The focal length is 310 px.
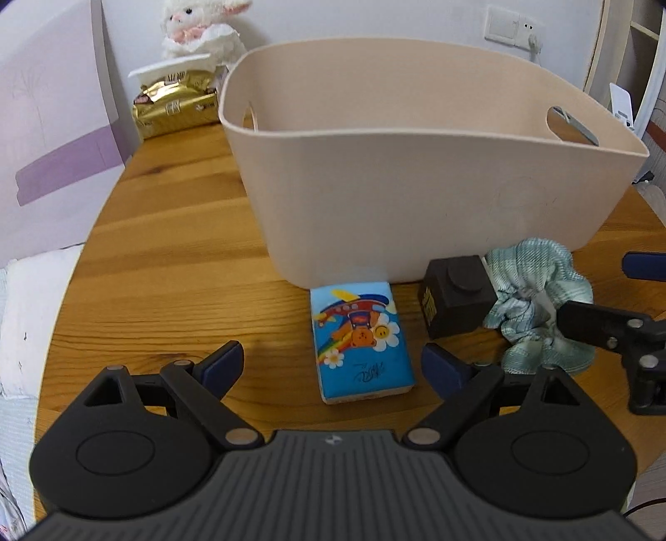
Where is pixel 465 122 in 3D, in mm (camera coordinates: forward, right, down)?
(294, 145, -165)

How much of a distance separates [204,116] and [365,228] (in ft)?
1.128

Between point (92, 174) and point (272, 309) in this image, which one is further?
point (92, 174)

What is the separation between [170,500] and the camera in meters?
0.037

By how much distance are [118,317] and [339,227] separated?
0.592ft

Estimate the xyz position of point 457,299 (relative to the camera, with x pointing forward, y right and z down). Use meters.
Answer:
(0.151, 0.063, 0.014)

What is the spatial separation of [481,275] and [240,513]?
0.153m

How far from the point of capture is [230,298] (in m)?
0.201

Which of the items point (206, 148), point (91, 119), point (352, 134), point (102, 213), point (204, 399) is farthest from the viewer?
point (91, 119)

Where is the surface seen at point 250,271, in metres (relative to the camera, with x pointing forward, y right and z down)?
(0.214, -0.059, 0.000)

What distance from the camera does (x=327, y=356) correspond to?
5.99 inches

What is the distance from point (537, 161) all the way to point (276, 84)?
220 millimetres

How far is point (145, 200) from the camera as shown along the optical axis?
0.274 m

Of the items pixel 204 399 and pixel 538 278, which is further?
pixel 538 278

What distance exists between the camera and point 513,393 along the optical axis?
3.30 inches

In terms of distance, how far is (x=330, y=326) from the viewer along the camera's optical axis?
0.162 meters

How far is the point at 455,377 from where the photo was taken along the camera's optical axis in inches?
4.08

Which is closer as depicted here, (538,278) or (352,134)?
(352,134)

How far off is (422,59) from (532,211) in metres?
0.198

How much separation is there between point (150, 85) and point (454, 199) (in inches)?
17.38

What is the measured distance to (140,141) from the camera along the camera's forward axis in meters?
0.552

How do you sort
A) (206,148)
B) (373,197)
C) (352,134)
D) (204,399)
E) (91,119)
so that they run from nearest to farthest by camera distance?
(204,399) → (352,134) → (373,197) → (206,148) → (91,119)

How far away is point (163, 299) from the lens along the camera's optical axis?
7.92 inches
